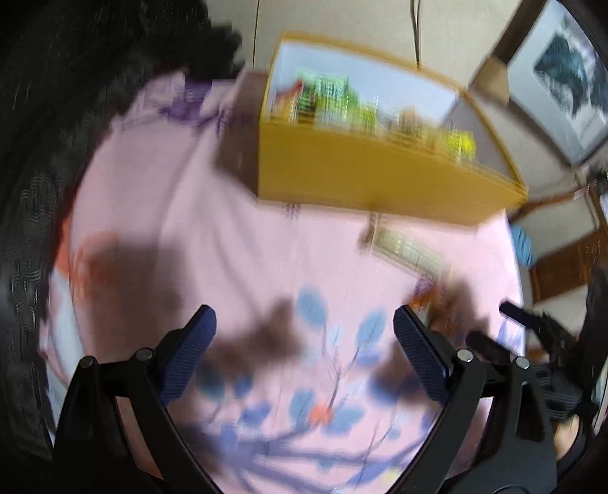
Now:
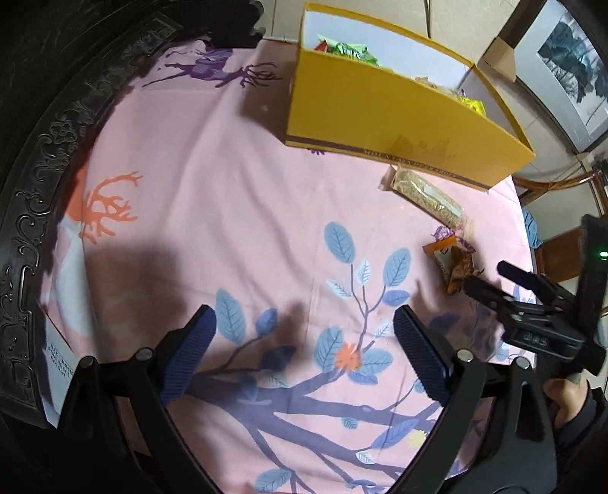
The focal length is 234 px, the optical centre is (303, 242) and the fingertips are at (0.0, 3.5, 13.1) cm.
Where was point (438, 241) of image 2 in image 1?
[415, 299]
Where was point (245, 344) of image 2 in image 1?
[225, 402]
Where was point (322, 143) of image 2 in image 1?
[298, 197]
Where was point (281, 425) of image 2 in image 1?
[261, 468]
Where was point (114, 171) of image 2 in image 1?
[96, 229]
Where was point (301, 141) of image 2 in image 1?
[275, 195]
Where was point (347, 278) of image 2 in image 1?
[320, 342]
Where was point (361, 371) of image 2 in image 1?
[334, 423]
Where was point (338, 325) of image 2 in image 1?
[311, 385]
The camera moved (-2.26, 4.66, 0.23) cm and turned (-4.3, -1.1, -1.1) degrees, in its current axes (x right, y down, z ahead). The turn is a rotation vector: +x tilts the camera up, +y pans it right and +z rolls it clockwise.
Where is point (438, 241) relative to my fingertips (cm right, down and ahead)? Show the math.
In image 1: (415, 299)
Lens distortion: too large to triangulate
Depth ≈ 23.1 cm
Right of the camera ≈ 15.1 cm
Down from the camera ≈ -0.1 cm
From the fingertips = (right, down, depth) - fingertips = (15.1, -0.1, 23.1) - (0.0, 3.5, 13.1) = (15.1, -3.6, 10.0) cm
Would the fingertips close on that exact spot? no
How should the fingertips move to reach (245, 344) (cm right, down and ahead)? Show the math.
In image 1: (225, 402)
Lens distortion: too large to triangulate
Depth ≈ 17.7 cm
Right of the camera ≈ -4.8 cm
Down from the camera ≈ 8.5 cm
From the fingertips = (right, down, depth) - fingertips = (-4.8, 8.5, 17.7) - (0.0, 3.5, 13.1) = (-4.8, 5.0, 4.6) cm
Would the fingertips close on that exact spot? no
